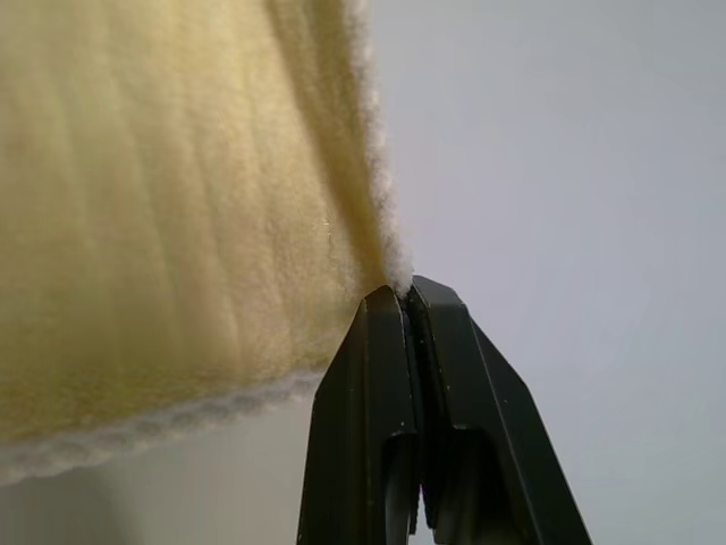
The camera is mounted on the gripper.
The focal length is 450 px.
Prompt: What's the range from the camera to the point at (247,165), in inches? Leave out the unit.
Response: 4.3

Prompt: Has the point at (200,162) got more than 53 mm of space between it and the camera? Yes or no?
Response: yes

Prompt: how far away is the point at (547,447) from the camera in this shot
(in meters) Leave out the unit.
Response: 0.061

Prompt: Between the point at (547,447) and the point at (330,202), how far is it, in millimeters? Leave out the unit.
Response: 71

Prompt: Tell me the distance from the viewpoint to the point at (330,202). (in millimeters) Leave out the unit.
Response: 109

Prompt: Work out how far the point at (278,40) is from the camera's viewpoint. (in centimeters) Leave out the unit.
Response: 11.2

